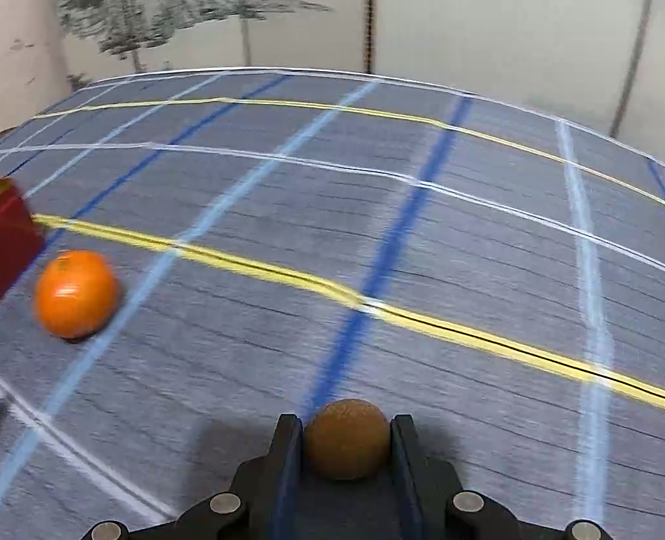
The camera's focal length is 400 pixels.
Depth to the small brown fruit near (x=347, y=440), please.
A: 60 millimeters B: 99 millimeters C: 165 millimeters D: 274 millimeters
B
How far away does pixel (x=394, y=240) sit from the point where this was shot?
A: 196 millimeters B: 759 millimeters C: 386 millimeters
A
Need the camera-distance difference: pixel (x=465, y=21) minus the orange near (x=75, y=292).
A: 455 millimeters B: 998 millimeters C: 208 millimeters
A
